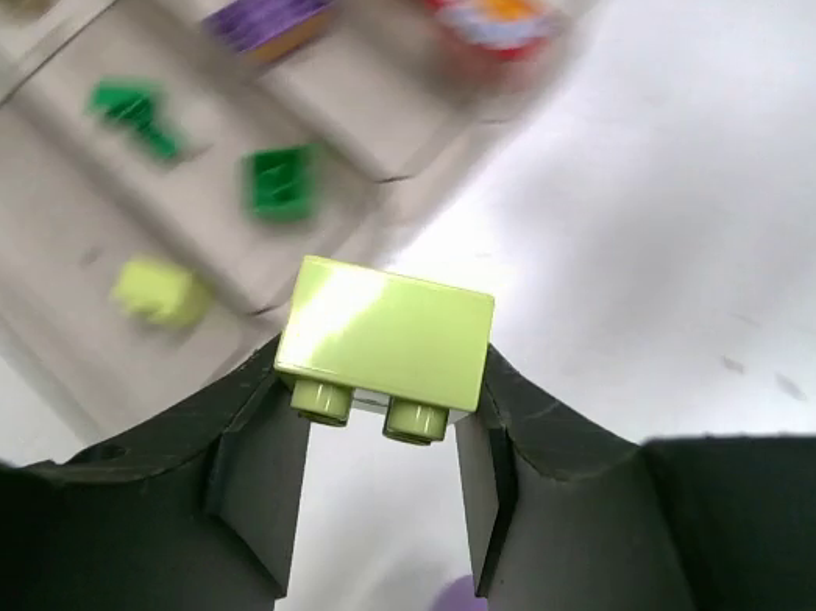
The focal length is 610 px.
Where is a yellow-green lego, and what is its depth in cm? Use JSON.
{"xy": [158, 292], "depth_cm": 28.2}
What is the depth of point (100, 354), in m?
0.31
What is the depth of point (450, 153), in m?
0.33
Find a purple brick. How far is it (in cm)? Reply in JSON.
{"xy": [262, 16], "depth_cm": 32.6}
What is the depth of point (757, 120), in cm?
32.8
